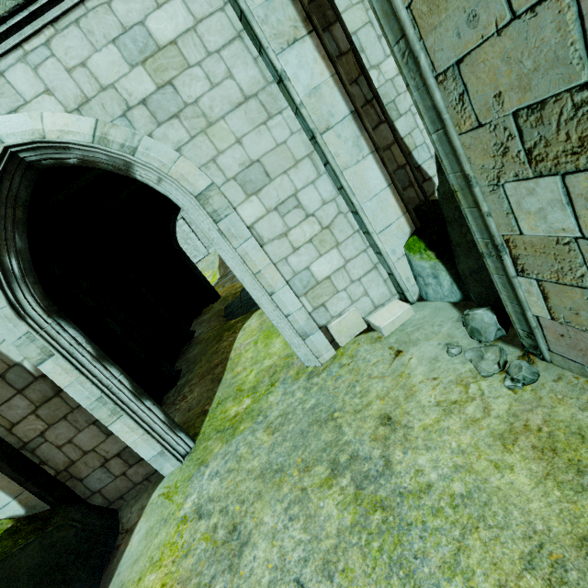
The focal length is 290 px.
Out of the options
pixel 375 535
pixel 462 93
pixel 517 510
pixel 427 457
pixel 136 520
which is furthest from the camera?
pixel 136 520

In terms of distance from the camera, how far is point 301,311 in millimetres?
4664

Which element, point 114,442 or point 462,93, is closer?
point 462,93

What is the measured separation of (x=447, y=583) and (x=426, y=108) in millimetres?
3272

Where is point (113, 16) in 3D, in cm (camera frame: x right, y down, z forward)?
(-212, -325, 345)

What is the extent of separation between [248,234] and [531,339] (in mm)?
3495

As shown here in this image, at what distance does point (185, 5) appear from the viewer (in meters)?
3.55

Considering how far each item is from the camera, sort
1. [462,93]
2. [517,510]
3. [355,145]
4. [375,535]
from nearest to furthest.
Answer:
[462,93], [517,510], [375,535], [355,145]

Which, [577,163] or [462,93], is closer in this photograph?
[577,163]

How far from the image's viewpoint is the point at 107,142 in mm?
3648

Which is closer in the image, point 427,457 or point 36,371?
point 427,457

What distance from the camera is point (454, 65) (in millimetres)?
1749

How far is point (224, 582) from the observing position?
9.19ft

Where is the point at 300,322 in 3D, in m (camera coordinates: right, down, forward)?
(0.11, 0.46, 4.70)

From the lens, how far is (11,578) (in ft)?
11.2

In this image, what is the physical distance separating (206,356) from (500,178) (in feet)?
27.5

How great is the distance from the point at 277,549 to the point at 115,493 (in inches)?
141

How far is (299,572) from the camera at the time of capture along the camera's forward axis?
2.50 m

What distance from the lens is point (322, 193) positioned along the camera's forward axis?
439cm

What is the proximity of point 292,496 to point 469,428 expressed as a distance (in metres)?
1.92

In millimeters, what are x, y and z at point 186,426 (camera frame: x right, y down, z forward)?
(-2125, 2635, 5836)

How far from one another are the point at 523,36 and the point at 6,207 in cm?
526

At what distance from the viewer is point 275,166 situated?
417 centimetres
